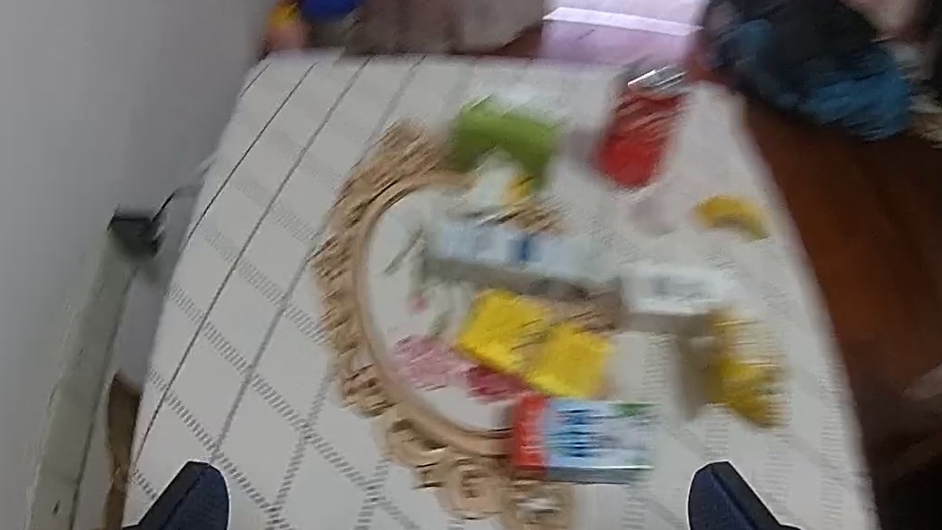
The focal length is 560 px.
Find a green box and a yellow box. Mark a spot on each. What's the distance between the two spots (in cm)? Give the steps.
Green box: at (506, 140), depth ≈ 45.1 cm
Yellow box: at (524, 343), depth ≈ 40.0 cm
Offset in the image plane ≈ 16.4 cm
Depth offset = 45.1 − 40.0 = 5.1 cm
Total distance = √(offset in the image plane² + depth offset²) = √(16.4² + 5.1²) = 17.2 cm
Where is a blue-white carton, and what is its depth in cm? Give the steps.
Position in the image: (588, 441)
Edges: (576, 484), (584, 400)
Size in the image = √((584 − 576)² + (484 − 400)²) = 84 px
Real size ≈ 5.5 cm
Depth = focal length × real size ÷ size in the image = 560 × 5.5 ÷ 84 = 36.7 cm
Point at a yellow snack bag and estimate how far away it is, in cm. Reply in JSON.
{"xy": [744, 364], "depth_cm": 35.4}
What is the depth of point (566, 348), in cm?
39.9
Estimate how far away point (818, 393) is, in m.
0.40
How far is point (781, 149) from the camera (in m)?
1.24
